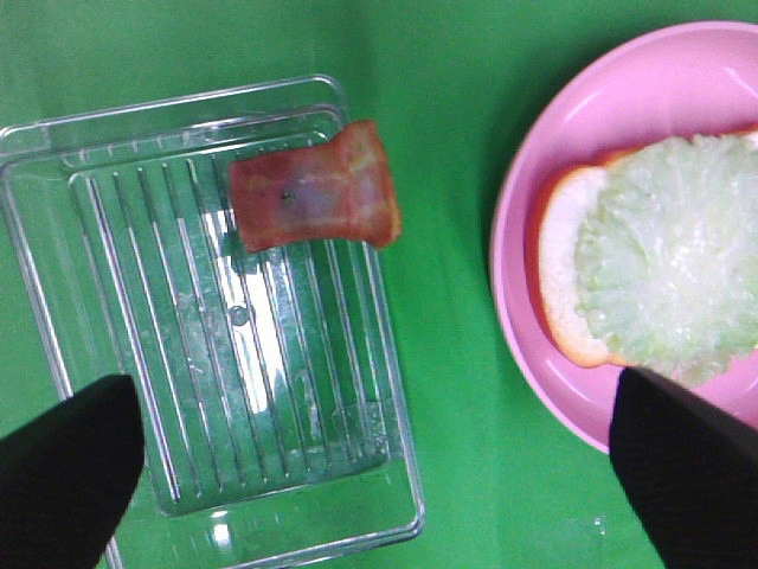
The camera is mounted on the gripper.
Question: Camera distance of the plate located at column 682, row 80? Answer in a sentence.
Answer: Its depth is about 28.2 cm.

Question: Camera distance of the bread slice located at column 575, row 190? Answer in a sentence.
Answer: Its depth is about 26.7 cm.

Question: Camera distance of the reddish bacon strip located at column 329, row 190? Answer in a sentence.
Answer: Its depth is about 27.1 cm.

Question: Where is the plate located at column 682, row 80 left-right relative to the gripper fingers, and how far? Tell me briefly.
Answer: Best guess: 14.9 cm to the right.

